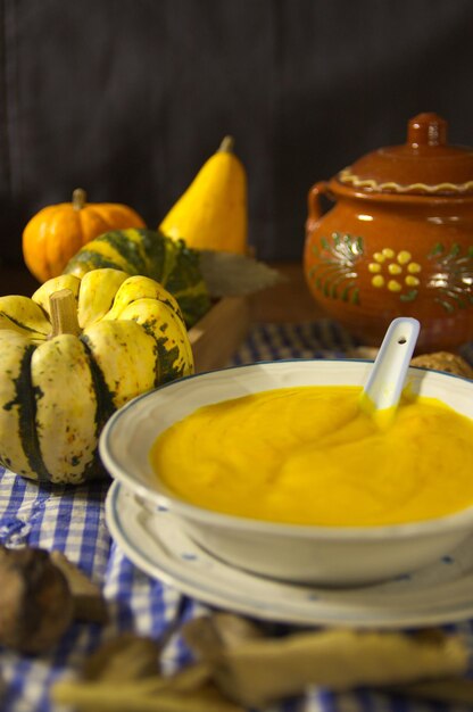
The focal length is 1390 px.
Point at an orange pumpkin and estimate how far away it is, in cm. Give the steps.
Pixel: (69, 231)
Opposite edges: (23, 255), (125, 205)
Apparent size = √((125 − 23)² + (255 − 205)²) = 114 px
True size ≈ 8.2 cm
Distance from the camera = focal length × true size / apparent size = 1390 × 8.2 / 114 = 100.0 cm
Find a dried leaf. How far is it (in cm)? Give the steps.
Pixel: (235, 274)
Opposite edges: (200, 268), (282, 281)
Apparent size = √((282 − 200)² + (281 − 268)²) = 83 px
True size ≈ 5.9 cm
Distance from the camera = focal length × true size / apparent size = 1390 × 5.9 / 83 = 98.8 cm
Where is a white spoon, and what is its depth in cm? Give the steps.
Pixel: (390, 370)
Opposite edges: (376, 422), (407, 316)
Apparent size = √((407 − 376)² + (422 − 316)²) = 110 px
True size ≈ 5.8 cm
Distance from the camera = focal length × true size / apparent size = 1390 × 5.8 / 110 = 73.3 cm
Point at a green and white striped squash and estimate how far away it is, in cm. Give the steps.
Pixel: (149, 264)
Opposite edges: (88, 242), (206, 287)
Apparent size = √((206 − 88)² + (287 − 242)²) = 126 px
True size ≈ 8.3 cm
Distance from the camera = focal length × true size / apparent size = 1390 × 8.3 / 126 = 91.6 cm
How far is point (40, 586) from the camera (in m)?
0.638
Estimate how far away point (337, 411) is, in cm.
71.5
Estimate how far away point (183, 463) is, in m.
0.669
